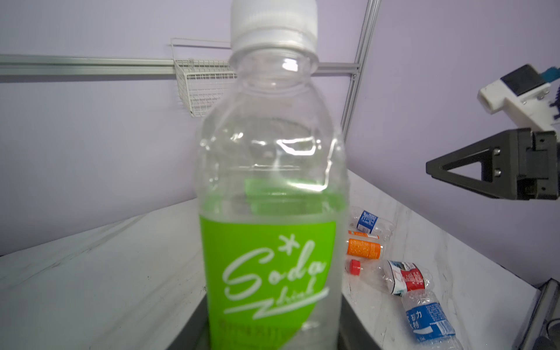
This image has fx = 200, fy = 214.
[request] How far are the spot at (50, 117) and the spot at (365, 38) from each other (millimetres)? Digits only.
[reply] 975
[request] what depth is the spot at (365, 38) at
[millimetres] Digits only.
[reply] 760
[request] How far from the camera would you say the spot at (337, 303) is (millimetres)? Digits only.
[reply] 69
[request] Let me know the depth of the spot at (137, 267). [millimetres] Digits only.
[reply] 470
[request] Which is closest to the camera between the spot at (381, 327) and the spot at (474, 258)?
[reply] spot at (381, 327)
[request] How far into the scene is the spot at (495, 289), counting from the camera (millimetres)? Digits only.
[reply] 480
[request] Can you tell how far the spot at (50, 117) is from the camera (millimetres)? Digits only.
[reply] 428
